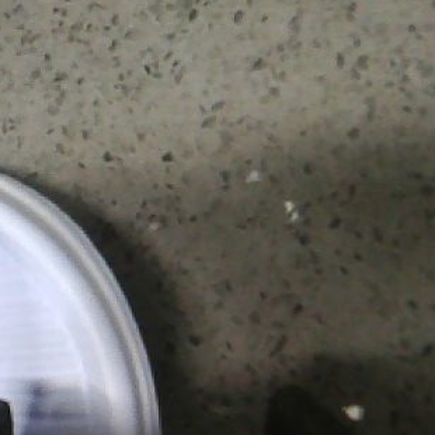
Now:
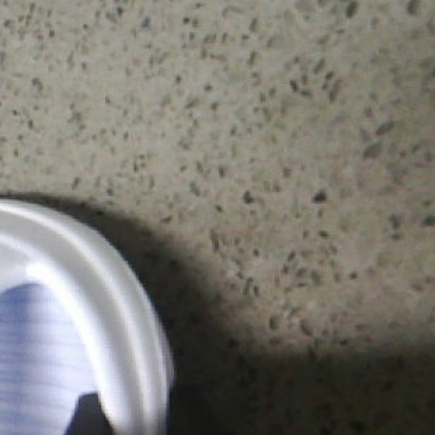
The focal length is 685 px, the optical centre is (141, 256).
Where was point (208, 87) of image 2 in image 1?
[74, 66]
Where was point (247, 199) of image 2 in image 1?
[107, 158]
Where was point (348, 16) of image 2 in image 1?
[190, 20]
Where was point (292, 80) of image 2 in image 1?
[146, 65]
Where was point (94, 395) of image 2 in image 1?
moved
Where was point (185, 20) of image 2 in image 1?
[55, 9]
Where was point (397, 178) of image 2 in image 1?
[227, 143]
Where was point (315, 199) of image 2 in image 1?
[163, 159]
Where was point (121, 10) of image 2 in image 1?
out of view
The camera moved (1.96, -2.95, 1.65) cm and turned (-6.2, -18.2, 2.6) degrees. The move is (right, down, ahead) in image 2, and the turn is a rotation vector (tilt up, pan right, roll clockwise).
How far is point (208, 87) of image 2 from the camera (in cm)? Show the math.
In image 1: (74, 66)
Lens distortion: small
Without the rotation = (74, 66) rotated by (6.2, 18.2, -2.6) degrees = (285, -23)
Parallax in y = -23 − 87 = -110 px
Pixels from centre = -23 − 256 = -279 px
Depth = (focal length × move down − pixels from centre × move ahead) ÷ parallax = (685 × (-2.95) − (-279) × 1.65) ÷ (-110) = (-2020.75 − (-460.35)) ÷ (-110) = -1560.4 ÷ (-110) = 14.2 cm
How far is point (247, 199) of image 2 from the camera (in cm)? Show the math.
In image 1: (107, 158)
Lens distortion: small
Without the rotation = (107, 158) rotated by (6.2, 18.2, -2.6) degrees = (324, 72)
Parallax in y = 72 − 199 = -127 px
Pixels from centre = 72 − 256 = -184 px
Depth = (focal length × move down − pixels from centre × move ahead) ÷ parallax = (685 × (-2.95) − (-184) × 1.65) ÷ (-127) = (-2020.75 − (-303.6)) ÷ (-127) = -1717.15 ÷ (-127) = 13.5 cm
